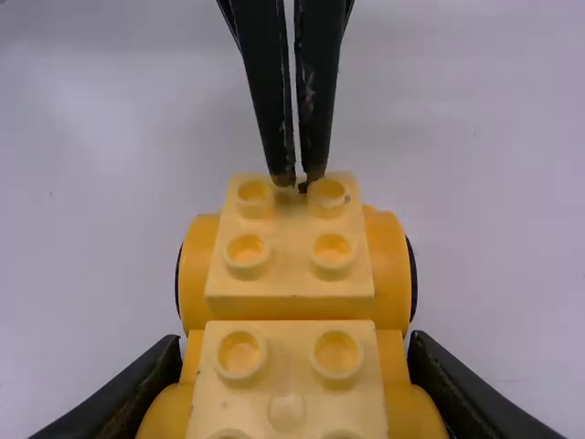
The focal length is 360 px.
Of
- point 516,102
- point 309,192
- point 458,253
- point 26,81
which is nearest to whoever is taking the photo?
point 309,192

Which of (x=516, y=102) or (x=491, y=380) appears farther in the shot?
(x=516, y=102)

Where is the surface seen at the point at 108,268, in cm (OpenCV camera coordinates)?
(-6.4, 1.5, 12.3)

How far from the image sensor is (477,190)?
141mm

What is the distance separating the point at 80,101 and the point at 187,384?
17.8cm

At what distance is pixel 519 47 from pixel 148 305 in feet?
0.805

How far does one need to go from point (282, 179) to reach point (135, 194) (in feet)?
0.311

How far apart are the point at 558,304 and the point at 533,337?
0.63 inches

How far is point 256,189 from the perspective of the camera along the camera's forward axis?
84mm

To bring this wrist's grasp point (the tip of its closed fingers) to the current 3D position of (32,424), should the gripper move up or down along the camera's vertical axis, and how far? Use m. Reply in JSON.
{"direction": "down", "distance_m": 0.018}

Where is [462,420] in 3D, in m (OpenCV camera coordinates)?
(0.027, 0.032, 0.058)

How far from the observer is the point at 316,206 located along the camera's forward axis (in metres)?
0.080

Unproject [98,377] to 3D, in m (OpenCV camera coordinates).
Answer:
(-0.055, 0.043, 0.100)

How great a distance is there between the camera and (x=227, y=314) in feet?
0.233

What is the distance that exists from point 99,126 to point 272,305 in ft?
0.503

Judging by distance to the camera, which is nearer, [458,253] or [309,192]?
[309,192]

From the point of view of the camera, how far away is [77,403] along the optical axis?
96 mm

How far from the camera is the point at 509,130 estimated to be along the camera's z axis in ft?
0.538

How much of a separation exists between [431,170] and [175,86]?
0.464 ft

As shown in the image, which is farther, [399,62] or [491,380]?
[399,62]

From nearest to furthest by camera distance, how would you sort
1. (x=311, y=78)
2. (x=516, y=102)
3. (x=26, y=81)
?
1. (x=311, y=78)
2. (x=516, y=102)
3. (x=26, y=81)

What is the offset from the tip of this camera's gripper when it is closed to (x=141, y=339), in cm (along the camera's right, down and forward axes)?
(-4.6, 0.0, 1.2)

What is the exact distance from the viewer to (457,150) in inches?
6.14

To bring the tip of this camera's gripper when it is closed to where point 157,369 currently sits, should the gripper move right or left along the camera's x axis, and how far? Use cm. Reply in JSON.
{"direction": "left", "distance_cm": 2.8}

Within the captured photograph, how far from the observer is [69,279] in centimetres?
12.1

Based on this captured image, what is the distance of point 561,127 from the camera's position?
0.537ft

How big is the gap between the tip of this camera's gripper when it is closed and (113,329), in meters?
0.058
